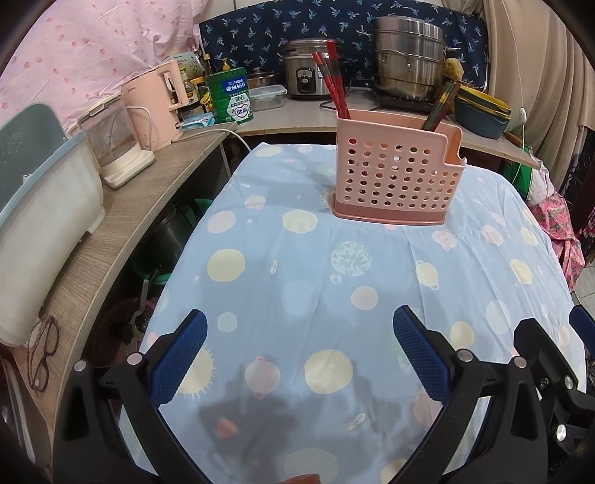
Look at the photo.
How far is the spot at (326, 128) from the pink perforated utensil holder located at (396, 179)?
36.6 cm.

Please tell me the depth of the pink perforated utensil holder located at (396, 179) as seen from the camera.
26.8 cm.

Which of the spot at (317, 424) or the spot at (254, 128) is the shorter distance from the camera?
The spot at (317, 424).

What distance is the spot at (183, 139) from the camera at?
53.4 cm.

Range to the spot at (381, 166)?
26.4 cm.

At what distance from the camera does the spot at (326, 128) appear?
55.6 cm.

